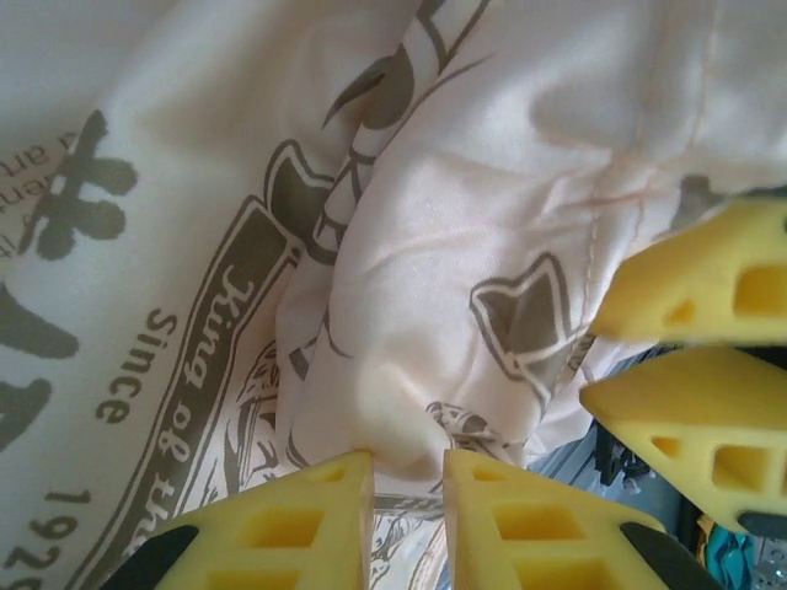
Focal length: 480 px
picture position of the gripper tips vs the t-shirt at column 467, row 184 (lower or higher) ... lower
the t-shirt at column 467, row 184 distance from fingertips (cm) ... 6
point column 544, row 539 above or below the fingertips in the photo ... below
